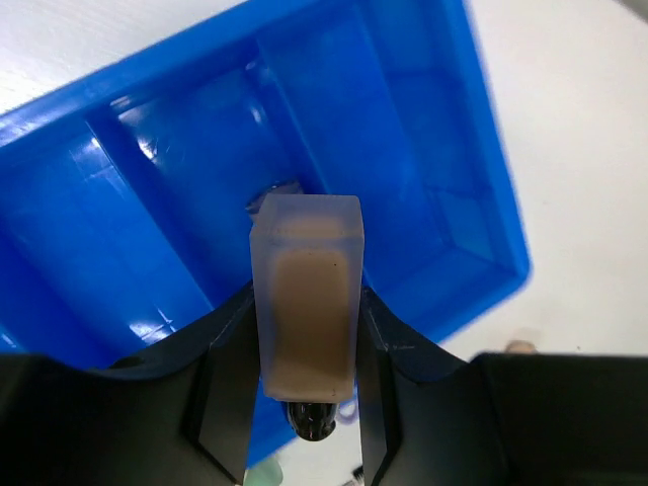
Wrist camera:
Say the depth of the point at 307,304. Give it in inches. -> Around 4.8 in.
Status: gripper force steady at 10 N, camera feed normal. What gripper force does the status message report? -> The status message reports a gripper force of 10 N.
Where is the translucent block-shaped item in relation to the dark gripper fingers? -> It is between the two dark gripper fingers.
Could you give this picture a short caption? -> Gripper holding an object above a tray
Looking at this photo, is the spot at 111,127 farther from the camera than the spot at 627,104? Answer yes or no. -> no
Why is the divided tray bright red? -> It's blue, not red.
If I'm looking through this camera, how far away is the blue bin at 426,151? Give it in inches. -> 10.2 in.
